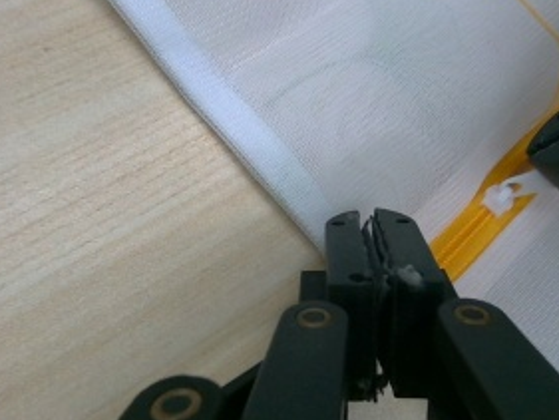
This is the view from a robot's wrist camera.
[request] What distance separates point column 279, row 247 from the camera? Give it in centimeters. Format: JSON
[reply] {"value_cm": 11.1}
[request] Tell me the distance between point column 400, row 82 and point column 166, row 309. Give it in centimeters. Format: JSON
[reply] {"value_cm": 8.7}
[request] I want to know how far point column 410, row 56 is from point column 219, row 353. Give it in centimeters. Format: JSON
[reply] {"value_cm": 9.6}
